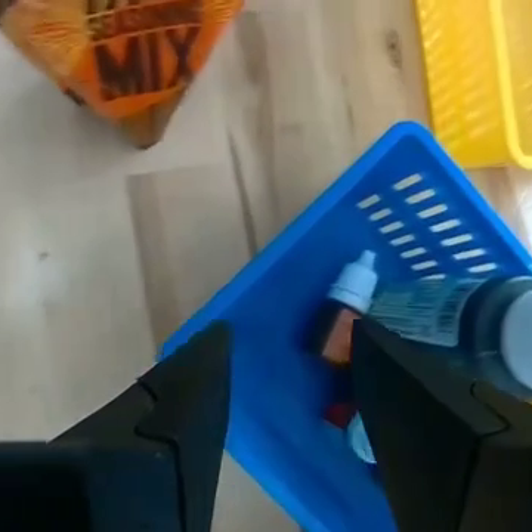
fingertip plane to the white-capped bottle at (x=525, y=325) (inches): 0.4
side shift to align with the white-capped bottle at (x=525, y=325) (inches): right: 2.2
